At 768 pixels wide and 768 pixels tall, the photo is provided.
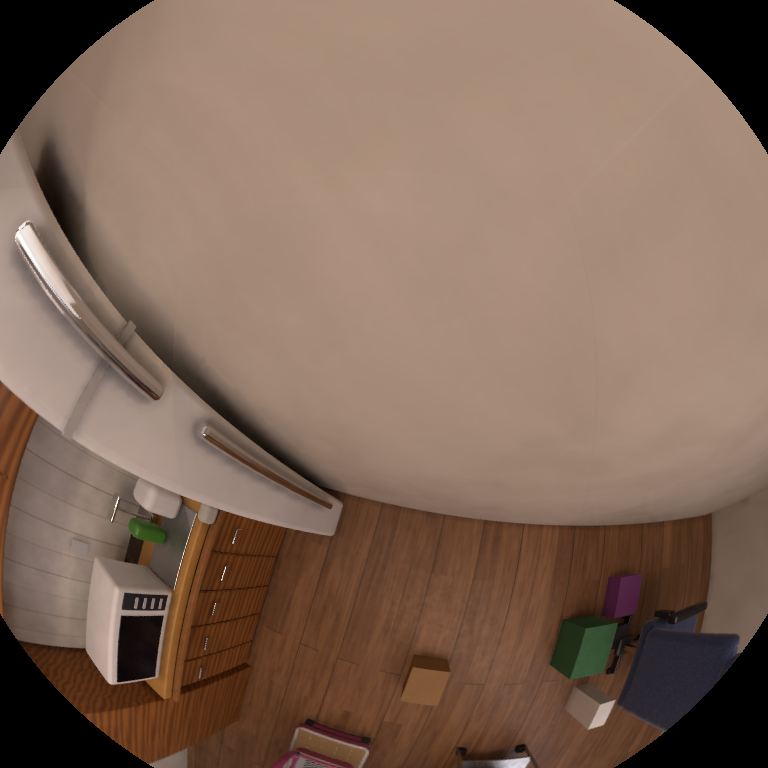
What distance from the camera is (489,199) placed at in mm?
171

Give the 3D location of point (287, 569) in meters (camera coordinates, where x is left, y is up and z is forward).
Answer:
(0.672, -1.293, 1.488)

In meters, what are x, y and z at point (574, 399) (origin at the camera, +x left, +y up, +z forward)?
(-0.294, -0.024, 0.344)

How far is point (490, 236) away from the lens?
0.653 ft

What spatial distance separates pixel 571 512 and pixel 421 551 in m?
0.948

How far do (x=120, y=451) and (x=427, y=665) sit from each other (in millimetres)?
1769

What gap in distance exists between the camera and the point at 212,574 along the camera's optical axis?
2.997ft

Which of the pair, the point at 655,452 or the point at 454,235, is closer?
the point at 454,235

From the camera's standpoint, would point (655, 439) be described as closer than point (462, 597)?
Yes

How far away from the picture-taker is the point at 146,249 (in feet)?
0.926

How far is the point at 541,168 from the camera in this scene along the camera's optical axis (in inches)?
5.23

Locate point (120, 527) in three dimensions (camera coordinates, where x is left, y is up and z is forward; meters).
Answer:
(1.286, -0.700, 0.723)

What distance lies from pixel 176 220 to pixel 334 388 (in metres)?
0.395

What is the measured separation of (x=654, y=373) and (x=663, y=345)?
0.059m

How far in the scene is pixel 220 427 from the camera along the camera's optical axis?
0.649 m

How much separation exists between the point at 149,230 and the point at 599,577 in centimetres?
258.2

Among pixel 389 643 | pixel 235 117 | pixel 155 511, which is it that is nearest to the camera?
pixel 235 117

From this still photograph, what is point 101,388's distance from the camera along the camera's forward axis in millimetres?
304

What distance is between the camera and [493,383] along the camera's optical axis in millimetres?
370

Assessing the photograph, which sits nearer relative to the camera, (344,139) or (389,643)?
(344,139)

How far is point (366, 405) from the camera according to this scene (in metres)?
0.529

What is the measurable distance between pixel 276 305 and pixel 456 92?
32.8 centimetres

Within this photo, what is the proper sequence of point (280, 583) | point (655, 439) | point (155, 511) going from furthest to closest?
point (280, 583)
point (155, 511)
point (655, 439)
